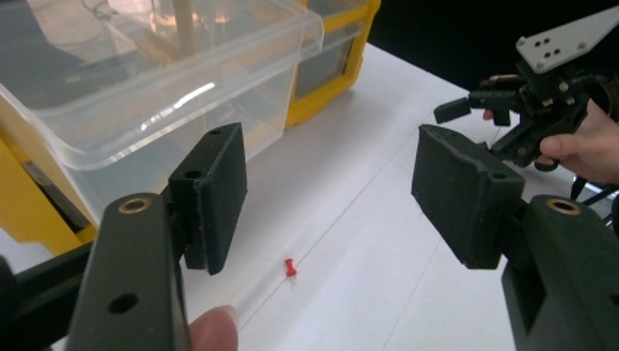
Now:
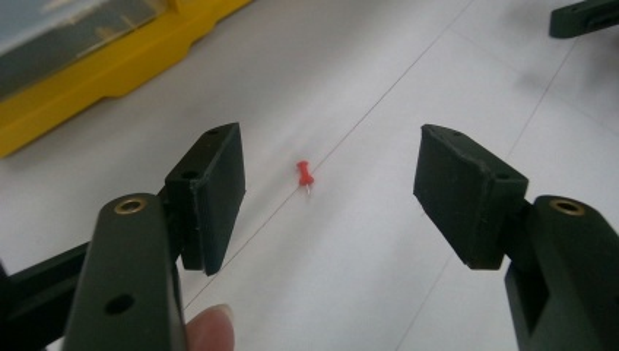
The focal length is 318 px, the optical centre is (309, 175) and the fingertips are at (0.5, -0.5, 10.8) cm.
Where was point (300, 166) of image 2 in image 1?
[286, 262]
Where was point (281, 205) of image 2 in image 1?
[273, 291]
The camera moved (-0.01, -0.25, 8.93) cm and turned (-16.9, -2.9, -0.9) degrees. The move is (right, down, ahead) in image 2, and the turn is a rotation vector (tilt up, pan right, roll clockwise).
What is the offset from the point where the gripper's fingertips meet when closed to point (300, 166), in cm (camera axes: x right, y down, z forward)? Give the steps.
In image 1: (286, 262)
Lens distortion: small
Without the rotation = (286, 262) rotated by (16.9, 2.9, 0.9) degrees = (302, 166)
Disparity in x = 302 - 300 = 2 px, too small to triangulate
Depth ~ 18.8 cm
Right of the camera = (x - centre x) * depth / focal length = (300 - 309) * 18.8 / 318 = -0.5 cm
Down from the camera = (y - centre y) * depth / focal length = (166 - 175) * 18.8 / 318 = -0.5 cm
From the fingertips = (right, down, depth) - fingertips = (-0.5, -0.5, 18.8) - (0.5, -0.5, 10.8) = (-1.0, 0.0, 8.0) cm
Between the fingers? no
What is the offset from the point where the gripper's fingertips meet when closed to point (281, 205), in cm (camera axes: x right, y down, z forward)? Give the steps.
In image 1: (273, 291)
Lens distortion: small
Without the rotation = (273, 291) rotated by (16.9, 2.9, 0.9) degrees = (290, 192)
Disparity in y = 192 - 205 = -13 px
Pixels from centre = 192 - 175 = 17 px
Depth = (focal length * move down - pixels from centre * move ahead) / disparity = (318 * (-0.25) - 17 * 8.93) / (-13) = (-79.5 - 151.81) / (-13) = -231.31 / (-13) = 17.8 cm
Right of the camera = (x - centre x) * depth / focal length = (281 - 309) * 17.8 / 318 = -1.6 cm
Down from the camera = (y - centre y) * depth / focal length = (205 - 175) * 17.8 / 318 = 1.7 cm
From the fingertips = (right, down, depth) - fingertips = (-1.6, 1.7, 17.8) - (0.5, -0.5, 10.8) = (-2.1, 2.2, 7.0) cm
Between the fingers? no
